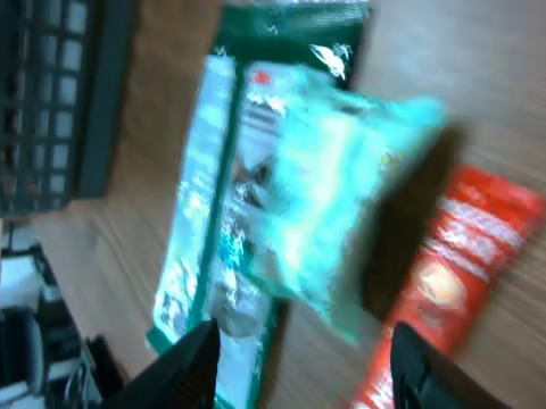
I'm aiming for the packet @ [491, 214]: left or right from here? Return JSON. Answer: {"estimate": "right"}
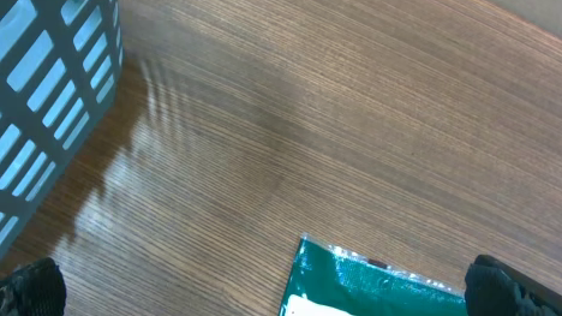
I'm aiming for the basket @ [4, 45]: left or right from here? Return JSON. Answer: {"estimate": "left"}
